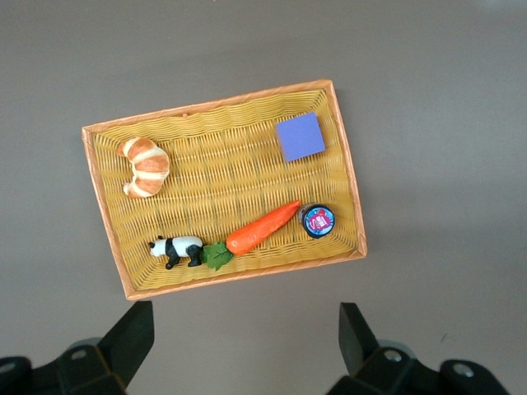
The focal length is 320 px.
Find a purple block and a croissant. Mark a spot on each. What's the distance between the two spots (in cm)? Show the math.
Purple block: at (300, 137), depth ≈ 48.4 cm
Croissant: at (146, 166), depth ≈ 50.0 cm
Offset across the image ≈ 24.4 cm
Depth offset = 50.0 - 48.4 = 1.6 cm
Distance = √(offset across the image² + depth offset²) = √(24.4² + 1.6²) = 24.5 cm
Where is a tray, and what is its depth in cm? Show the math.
Location: (103, 197)
Edge pixels: (102, 216), (353, 165)
Apparent size = √((353 - 102)² + (216 - 165)²) = 256 px
Actual size ≈ 39.7 cm
Depth = focal length · actual size / apparent size = 320 · 39.7 / 256 = 49.6 cm
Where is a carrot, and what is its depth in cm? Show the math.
Location: (262, 228)
Edge pixels: (227, 249), (297, 211)
Apparent size = √((297 - 227)² + (249 - 211)²) = 80 px
Actual size ≈ 13.1 cm
Depth = focal length · actual size / apparent size = 320 · 13.1 / 80 = 52.4 cm
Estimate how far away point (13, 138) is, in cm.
54.8
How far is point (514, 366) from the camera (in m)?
0.585
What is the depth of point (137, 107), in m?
0.545
